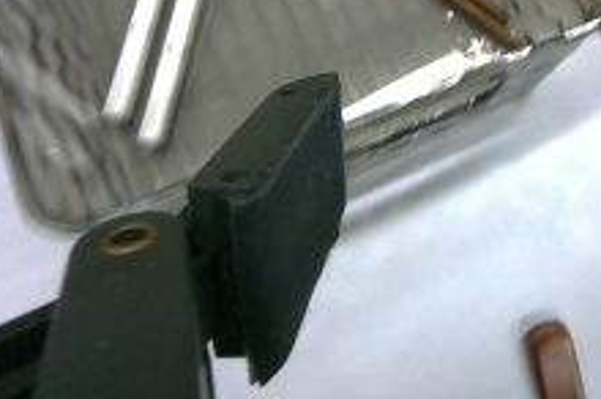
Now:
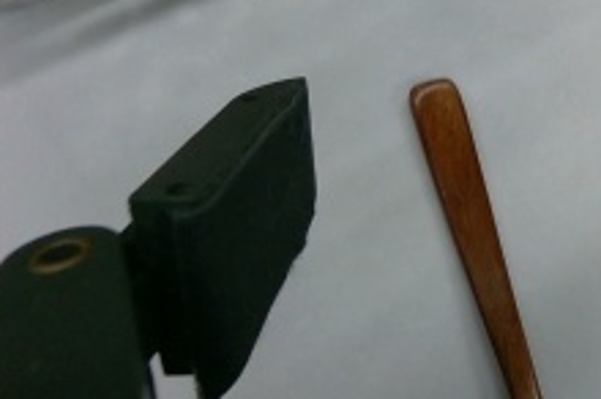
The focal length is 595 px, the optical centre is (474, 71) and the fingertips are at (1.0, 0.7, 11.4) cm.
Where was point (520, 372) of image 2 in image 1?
out of view
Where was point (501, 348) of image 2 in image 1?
out of view
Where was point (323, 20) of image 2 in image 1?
[451, 259]
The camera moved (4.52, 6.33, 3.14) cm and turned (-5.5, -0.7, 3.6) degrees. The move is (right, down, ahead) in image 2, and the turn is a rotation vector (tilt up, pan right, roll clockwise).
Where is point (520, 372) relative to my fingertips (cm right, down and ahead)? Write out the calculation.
Match in image 1: out of view, so can't triangulate
Depth by eye: about 17.2 cm
Right of the camera = (x - centre x) * depth / focal length = (520 - 474) * 17.2 / 595 = 1.3 cm
Down from the camera = (y - centre y) * depth / focal length = (372 - 71) * 17.2 / 595 = 8.7 cm
From the fingertips = (right, down, depth) - fingertips = (1.3, 8.7, 17.2) - (1.0, 0.7, 11.4) = (0.3, 8.0, 5.8) cm
Between the fingers? no
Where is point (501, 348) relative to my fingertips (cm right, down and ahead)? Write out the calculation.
Match in image 1: out of view, so can't triangulate
Depth by eye: about 17.3 cm
Right of the camera = (x - centre x) * depth / focal length = (501 - 474) * 17.3 / 595 = 0.8 cm
Down from the camera = (y - centre y) * depth / focal length = (348 - 71) * 17.3 / 595 = 8.1 cm
From the fingertips = (right, down, depth) - fingertips = (0.8, 8.1, 17.3) - (1.0, 0.7, 11.4) = (-0.2, 7.4, 5.9) cm
Between the fingers? no
